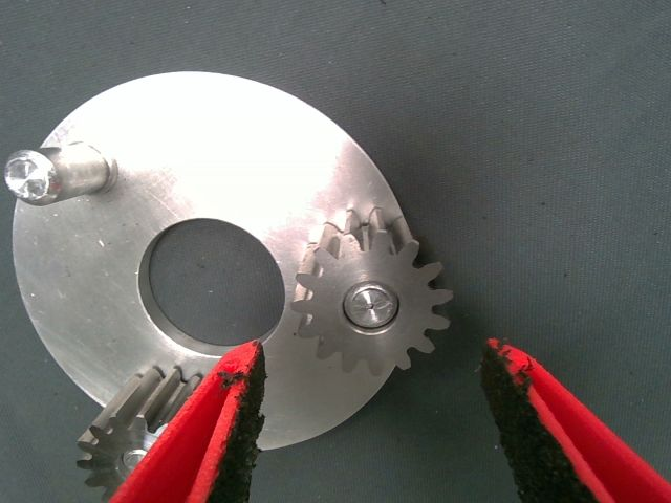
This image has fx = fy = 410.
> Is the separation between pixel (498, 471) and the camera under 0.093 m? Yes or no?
no
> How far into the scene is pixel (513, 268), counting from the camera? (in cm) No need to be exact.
14 cm
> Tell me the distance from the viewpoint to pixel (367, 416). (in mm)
157 mm
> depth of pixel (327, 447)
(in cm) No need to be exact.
16 cm
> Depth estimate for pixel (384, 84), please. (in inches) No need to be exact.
5 in
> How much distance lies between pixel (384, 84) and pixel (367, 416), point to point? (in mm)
119 mm
